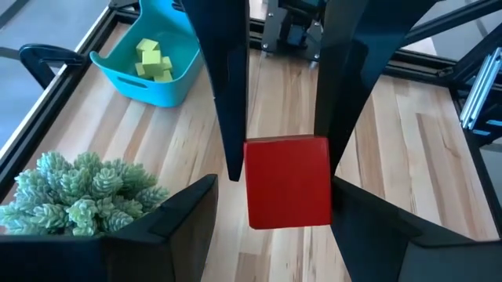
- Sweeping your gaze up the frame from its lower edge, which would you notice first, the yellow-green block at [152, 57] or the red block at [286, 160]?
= the red block
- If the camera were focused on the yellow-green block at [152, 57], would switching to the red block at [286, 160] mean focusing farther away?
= no
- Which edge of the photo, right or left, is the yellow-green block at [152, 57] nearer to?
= left
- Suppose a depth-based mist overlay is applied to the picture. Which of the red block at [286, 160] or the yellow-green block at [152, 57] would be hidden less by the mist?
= the red block
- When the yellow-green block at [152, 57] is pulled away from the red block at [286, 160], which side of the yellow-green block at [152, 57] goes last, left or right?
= right
